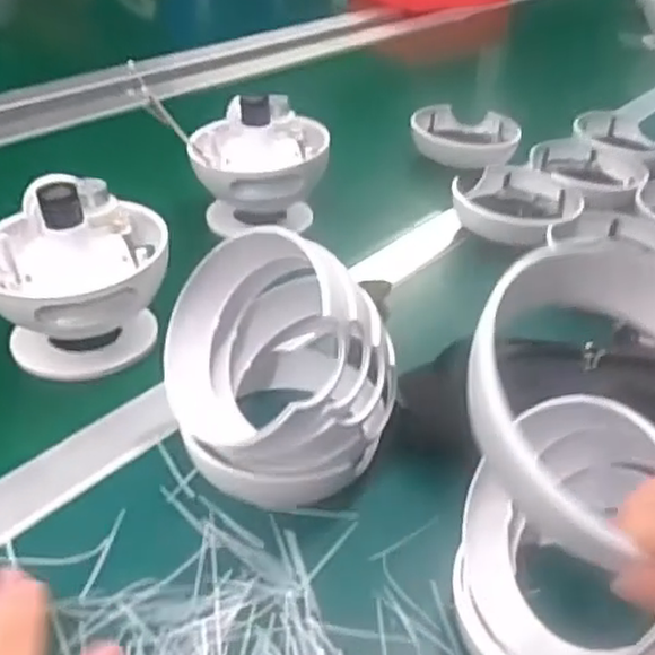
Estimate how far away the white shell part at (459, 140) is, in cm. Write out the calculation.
Opposite edges: (409, 126), (519, 143)
Physical span ~ 12.2 cm
Span in the image = sqrt((519 - 409)**2 + (143 - 126)**2) = 111 px
Focal length ~ 800 px
Distance = focal length * physical span / span in the image = 800 * 12.2 / 111 = 87.9 cm
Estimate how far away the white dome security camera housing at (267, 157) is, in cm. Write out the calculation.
Opposite edges: (187, 153), (330, 153)
Physical span ~ 12.5 cm
Span in the image = 330 - 187 = 143 px
Distance = focal length * physical span / span in the image = 800 * 12.5 / 143 = 69.9 cm
